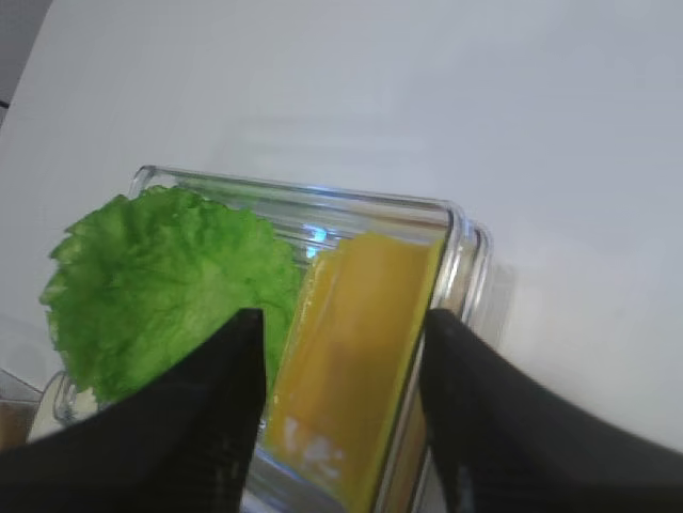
**Say the depth of the surface at [534, 117].
A: 235 millimetres B: 2129 millimetres C: 491 millimetres D: 1022 millimetres**
A

**Going by depth from the camera, is the surface at [576, 109] the nearer one relative to the surface at [403, 182]?
A: No B: Yes**
B

**How much is the distance from the surface at [45, 21] to the surface at [612, 181]?
A: 412 millimetres B: 690 millimetres C: 1156 millimetres D: 246 millimetres**
B

**Say which is more distant from the camera: the surface at [612, 181] or the surface at [45, 21].
A: the surface at [612, 181] B: the surface at [45, 21]**
B

